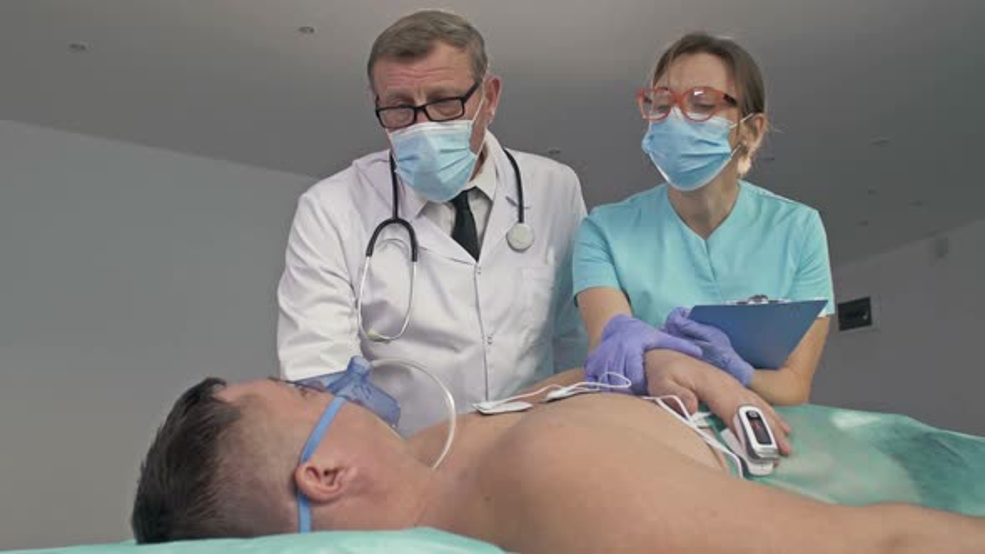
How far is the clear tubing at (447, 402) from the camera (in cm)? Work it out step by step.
Edges: (371, 360), (437, 468)
Physical span ≈ 16.3 cm
Span in pixels = √((437 − 371)² + (468 − 360)²) = 127 px
Focal length ≈ 980 px
Depth = focal length × physical span / span in pixels = 980 × 16.3 / 127 = 125.8 cm
